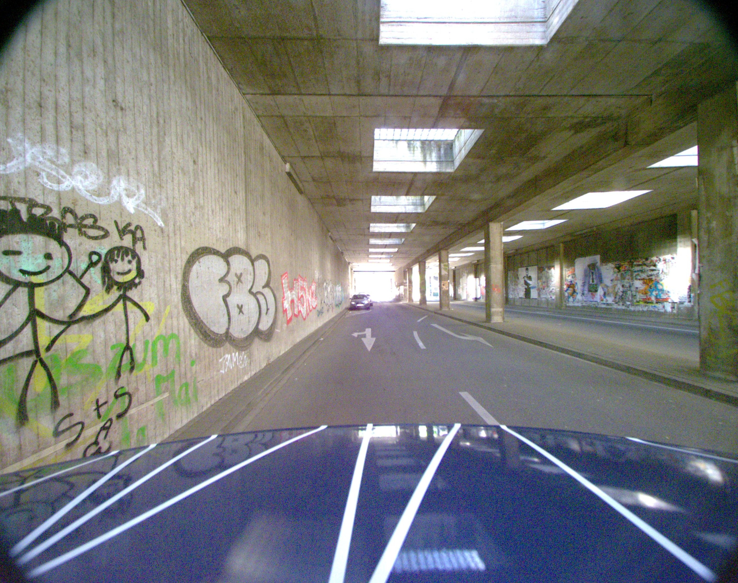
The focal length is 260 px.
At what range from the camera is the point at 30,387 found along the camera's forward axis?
1627mm

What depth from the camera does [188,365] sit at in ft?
10.0

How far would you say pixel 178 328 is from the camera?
290 centimetres

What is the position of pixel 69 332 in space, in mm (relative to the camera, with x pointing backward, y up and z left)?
(-1862, -276, 2161)

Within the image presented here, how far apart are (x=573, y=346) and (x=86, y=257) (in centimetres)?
886

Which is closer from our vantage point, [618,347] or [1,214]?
[1,214]

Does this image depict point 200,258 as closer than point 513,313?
Yes

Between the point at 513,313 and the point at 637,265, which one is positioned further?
the point at 513,313

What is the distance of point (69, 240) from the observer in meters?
1.85

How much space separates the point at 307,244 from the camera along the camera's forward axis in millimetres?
9335

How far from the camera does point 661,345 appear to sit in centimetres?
702

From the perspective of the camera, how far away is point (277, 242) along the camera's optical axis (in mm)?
6198

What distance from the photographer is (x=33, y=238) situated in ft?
5.51

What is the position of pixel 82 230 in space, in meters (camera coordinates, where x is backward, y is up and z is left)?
(-1.96, 0.48, 2.17)

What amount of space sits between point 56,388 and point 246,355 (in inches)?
108

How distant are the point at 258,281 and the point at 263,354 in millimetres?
1478

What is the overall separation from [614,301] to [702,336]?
1317 cm

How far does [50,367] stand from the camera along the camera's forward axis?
1738mm

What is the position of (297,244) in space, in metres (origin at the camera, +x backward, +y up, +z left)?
(-7.99, 1.52, 2.25)

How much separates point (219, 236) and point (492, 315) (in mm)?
10001

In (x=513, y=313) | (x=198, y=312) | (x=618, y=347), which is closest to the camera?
(x=198, y=312)

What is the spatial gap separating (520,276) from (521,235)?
8083 mm

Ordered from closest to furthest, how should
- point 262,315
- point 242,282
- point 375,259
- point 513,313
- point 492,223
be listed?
point 242,282 → point 262,315 → point 492,223 → point 513,313 → point 375,259
